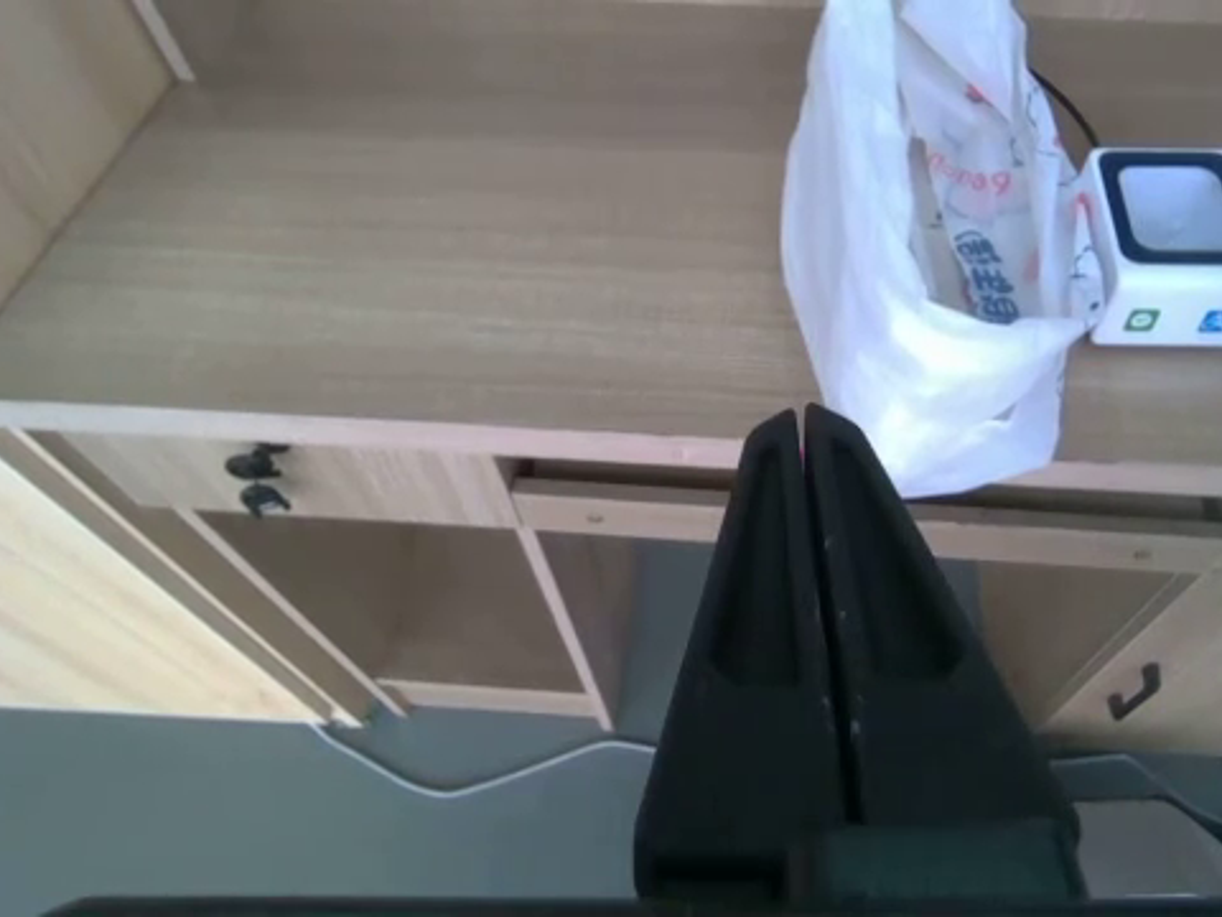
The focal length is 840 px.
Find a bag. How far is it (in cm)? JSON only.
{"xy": [935, 373], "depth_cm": 37.9}
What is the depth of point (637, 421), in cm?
48.5
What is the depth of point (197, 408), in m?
0.493
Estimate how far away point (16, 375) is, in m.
0.508
